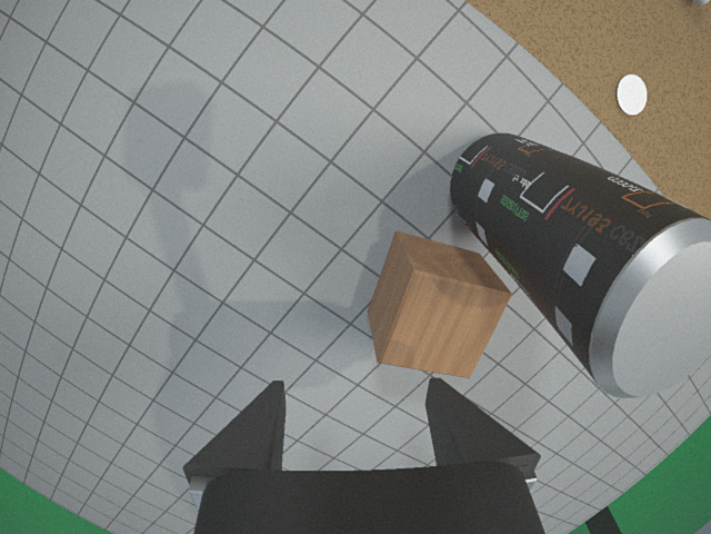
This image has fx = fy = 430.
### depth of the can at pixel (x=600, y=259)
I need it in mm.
90 mm

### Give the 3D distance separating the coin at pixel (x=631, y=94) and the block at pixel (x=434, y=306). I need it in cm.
16.1 cm

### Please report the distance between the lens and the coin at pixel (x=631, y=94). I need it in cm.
18.7 cm

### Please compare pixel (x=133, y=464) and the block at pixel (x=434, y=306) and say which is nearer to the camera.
the block at pixel (x=434, y=306)

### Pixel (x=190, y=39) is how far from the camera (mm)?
166 mm

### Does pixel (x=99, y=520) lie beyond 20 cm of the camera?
yes

